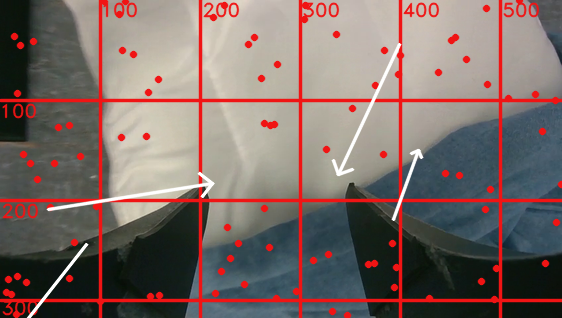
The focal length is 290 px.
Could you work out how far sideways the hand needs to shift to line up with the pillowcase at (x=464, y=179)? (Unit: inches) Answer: right: 4.5
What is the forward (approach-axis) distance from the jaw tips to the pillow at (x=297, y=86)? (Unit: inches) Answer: 3.5
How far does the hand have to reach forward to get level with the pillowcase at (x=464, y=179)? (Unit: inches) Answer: 0.7
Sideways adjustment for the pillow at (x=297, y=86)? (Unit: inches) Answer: right: 0.6
